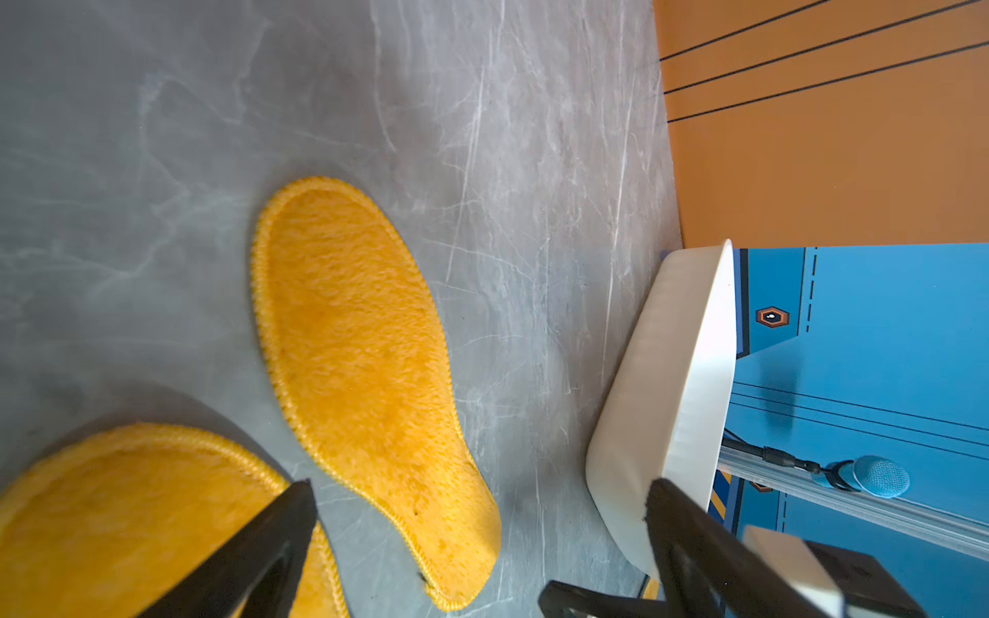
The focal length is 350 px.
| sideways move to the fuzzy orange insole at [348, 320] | 56 millimetres to the left. |
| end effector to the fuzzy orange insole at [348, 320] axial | 64 millimetres. |
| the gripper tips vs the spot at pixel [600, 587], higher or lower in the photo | Higher. |
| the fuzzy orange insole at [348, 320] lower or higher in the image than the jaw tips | Higher. |
